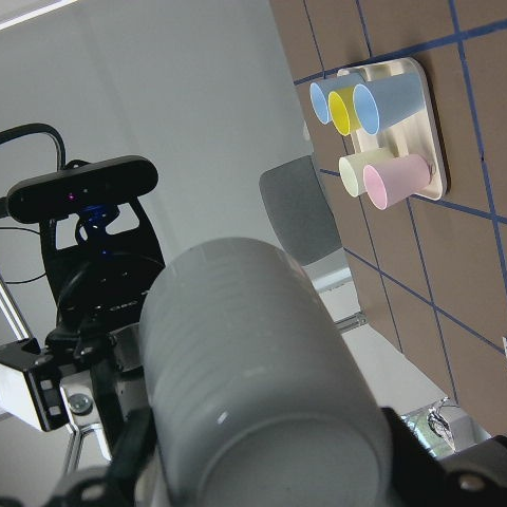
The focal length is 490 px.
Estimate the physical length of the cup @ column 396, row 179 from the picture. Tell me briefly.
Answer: Roughly 10.1 centimetres at its longest.
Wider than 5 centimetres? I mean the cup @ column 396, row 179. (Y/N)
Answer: Y
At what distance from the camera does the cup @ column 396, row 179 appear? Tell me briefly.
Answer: Roughly 75.8 centimetres from the viewpoint.
